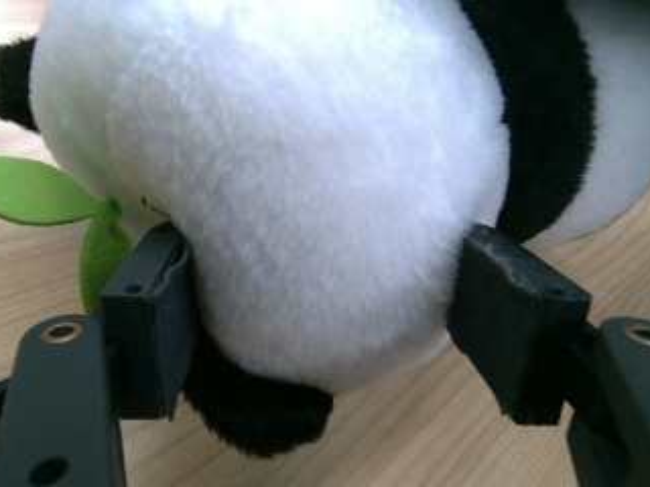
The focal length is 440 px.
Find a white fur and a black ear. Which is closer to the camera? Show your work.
White fur: pixel (293, 116), depth ~ 7.6 cm
Black ear: pixel (265, 414), depth ~ 10.0 cm
Compare the depths: 7.6 < 10.0
Closer: white fur
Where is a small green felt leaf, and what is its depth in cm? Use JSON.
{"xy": [100, 258], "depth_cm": 10.9}
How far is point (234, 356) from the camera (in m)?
0.095
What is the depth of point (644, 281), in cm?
24.3
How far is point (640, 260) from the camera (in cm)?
25.5
